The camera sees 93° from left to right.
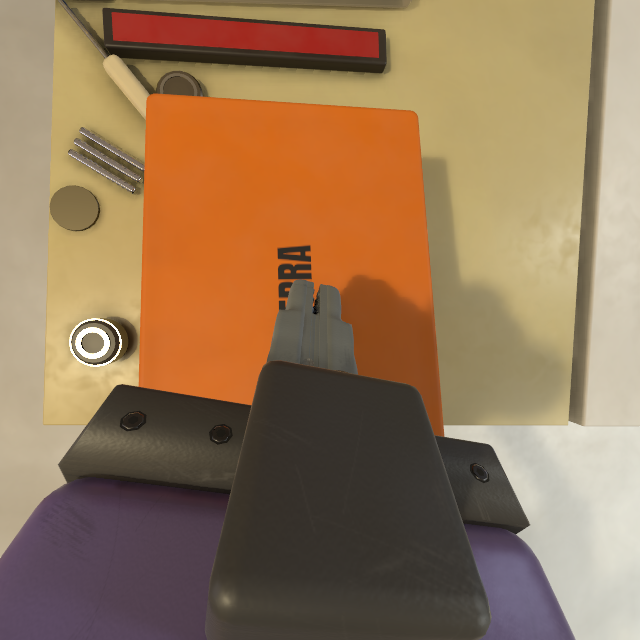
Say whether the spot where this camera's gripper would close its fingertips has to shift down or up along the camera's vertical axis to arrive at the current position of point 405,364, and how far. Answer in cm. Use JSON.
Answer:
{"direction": "down", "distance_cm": 3.9}

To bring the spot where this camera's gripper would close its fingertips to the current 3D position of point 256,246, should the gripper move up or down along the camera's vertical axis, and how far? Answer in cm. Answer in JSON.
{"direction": "up", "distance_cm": 4.3}

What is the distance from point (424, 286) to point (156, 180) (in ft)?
0.653

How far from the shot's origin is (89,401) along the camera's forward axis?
1.084ft

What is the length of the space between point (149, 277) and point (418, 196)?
198 mm

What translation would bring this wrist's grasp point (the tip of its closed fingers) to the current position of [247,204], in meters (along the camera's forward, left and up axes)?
(0.053, 0.046, 0.072)

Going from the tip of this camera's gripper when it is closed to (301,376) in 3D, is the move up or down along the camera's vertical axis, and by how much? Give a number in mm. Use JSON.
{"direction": "down", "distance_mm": 18}

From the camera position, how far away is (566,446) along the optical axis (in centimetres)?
124.6

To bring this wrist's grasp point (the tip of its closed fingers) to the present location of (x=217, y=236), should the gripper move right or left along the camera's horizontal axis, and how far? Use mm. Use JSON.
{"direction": "left", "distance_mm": 65}

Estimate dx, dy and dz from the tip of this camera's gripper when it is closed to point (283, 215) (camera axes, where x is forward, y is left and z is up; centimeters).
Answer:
(5.5, 2.1, 6.6)

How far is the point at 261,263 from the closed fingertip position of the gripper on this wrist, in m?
0.068

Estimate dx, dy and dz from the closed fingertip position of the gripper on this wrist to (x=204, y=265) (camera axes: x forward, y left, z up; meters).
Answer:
(0.044, 0.072, 0.029)

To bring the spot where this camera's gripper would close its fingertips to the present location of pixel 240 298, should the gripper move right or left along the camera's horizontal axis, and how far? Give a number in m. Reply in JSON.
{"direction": "left", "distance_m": 0.048}

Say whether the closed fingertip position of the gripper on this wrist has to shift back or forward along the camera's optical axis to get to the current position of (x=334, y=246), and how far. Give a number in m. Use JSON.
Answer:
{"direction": "forward", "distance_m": 0.057}

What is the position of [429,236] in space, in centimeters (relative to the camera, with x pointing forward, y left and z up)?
(37.4, -13.5, 10.3)

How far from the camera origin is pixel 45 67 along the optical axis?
975mm

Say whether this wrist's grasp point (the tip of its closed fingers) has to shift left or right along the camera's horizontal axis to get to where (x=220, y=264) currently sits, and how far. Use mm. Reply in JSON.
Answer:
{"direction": "left", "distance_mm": 62}

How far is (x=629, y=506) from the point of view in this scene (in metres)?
1.291

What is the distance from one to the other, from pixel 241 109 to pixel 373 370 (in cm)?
20.8

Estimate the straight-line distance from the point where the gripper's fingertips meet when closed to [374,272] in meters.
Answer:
0.078
